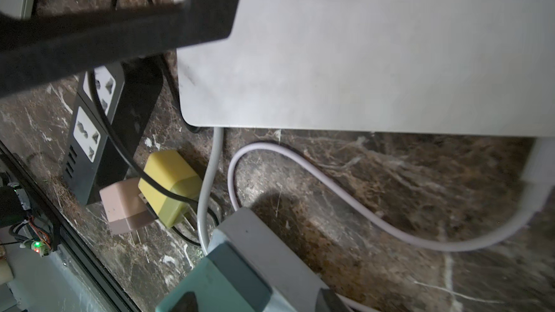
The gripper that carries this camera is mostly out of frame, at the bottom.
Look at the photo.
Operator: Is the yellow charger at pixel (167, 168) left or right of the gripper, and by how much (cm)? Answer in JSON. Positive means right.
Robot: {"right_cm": -6.9}
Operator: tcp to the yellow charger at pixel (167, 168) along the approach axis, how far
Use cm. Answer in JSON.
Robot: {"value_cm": 8.4}
